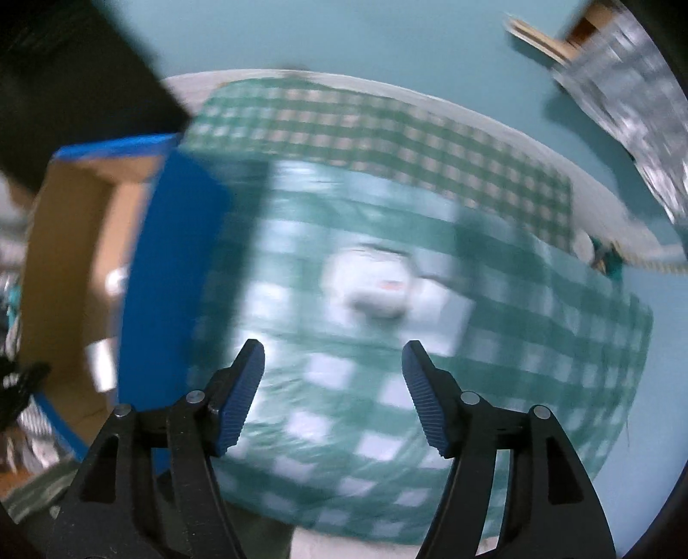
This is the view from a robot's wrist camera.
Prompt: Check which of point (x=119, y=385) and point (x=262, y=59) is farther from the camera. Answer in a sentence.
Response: Depth comparison of point (x=119, y=385) and point (x=262, y=59): the farther is point (x=262, y=59).

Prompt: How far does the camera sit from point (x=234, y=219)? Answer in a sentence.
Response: The z-distance from the camera to point (x=234, y=219) is 24.1 cm.

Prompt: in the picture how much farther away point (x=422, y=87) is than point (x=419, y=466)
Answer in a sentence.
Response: The front-to-back separation from point (x=419, y=466) back to point (x=422, y=87) is 30.9 cm.

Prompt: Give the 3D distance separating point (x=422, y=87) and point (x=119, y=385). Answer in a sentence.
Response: Point (x=422, y=87) and point (x=119, y=385) sit about 77.7 cm from each other.

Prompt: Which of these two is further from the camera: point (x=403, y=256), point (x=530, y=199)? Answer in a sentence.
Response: Comparing how far point (x=403, y=256) and point (x=530, y=199) are from the camera, the farther is point (x=530, y=199).

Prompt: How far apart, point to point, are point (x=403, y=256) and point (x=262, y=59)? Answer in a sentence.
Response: distance from point (x=403, y=256) to point (x=262, y=59) is roughly 73.0 cm

